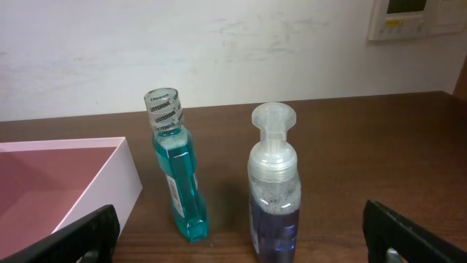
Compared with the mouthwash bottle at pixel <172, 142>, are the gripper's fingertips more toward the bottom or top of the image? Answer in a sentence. The gripper's fingertips are nearer the bottom of the image than the mouthwash bottle at pixel <172, 142>.
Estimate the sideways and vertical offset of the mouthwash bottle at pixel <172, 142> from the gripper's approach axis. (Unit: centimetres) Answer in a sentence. Aligning the claw with the mouthwash bottle at pixel <172, 142> in gripper coordinates takes 5.5 cm left and 2.9 cm down.
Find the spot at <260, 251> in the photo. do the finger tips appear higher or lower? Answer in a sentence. The finger tips are higher in the photo.
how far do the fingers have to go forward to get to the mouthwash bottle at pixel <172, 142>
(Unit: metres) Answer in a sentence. The axial distance from the jaws to the mouthwash bottle at pixel <172, 142> is 0.121 m.
